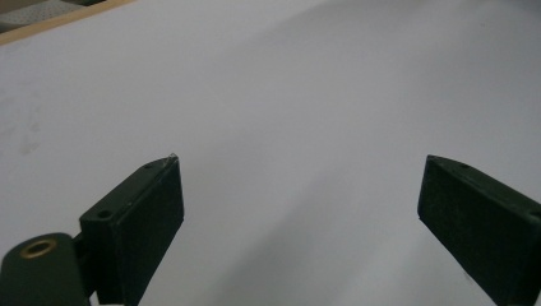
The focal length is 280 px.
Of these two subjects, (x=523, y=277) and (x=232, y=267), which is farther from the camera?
(x=232, y=267)

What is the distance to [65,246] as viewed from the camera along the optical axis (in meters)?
0.062

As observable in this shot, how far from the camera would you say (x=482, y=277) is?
7.3 cm

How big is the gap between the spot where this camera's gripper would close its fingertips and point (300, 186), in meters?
0.065

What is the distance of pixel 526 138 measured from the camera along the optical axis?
195 millimetres

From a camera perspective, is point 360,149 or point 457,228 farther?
point 360,149

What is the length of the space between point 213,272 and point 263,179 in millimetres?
63

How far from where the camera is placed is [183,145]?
20.0 cm

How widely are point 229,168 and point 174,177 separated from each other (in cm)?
9.5

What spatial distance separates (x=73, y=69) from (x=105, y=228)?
272mm

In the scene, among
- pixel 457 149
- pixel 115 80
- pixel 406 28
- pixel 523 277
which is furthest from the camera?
pixel 406 28

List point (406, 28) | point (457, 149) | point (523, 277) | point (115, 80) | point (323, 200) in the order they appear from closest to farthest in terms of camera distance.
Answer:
point (523, 277) → point (323, 200) → point (457, 149) → point (115, 80) → point (406, 28)

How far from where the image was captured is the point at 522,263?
2.45 inches

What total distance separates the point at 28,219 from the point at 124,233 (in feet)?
0.499

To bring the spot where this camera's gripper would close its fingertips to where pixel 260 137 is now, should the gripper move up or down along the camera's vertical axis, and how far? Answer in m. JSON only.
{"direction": "up", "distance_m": 0.019}

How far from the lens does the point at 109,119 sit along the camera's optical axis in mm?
220

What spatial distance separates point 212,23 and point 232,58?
0.077m

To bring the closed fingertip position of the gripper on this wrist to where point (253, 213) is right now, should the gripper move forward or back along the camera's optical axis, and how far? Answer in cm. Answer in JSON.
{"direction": "forward", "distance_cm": 5.2}

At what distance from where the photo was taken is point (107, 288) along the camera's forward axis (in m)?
0.066

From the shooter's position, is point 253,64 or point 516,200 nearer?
point 516,200

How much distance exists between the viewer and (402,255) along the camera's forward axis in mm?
147

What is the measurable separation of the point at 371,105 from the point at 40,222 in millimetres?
240

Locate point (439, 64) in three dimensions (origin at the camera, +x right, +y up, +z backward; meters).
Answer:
(0.155, 0.082, -0.252)

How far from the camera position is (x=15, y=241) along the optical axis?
0.520 feet

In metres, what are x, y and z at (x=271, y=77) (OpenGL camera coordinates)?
(0.000, 0.068, -0.248)

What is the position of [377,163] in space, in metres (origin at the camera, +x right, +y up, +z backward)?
(0.071, -0.007, -0.185)

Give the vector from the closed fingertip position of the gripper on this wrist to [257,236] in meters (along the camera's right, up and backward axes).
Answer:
(-0.017, -0.040, -0.043)
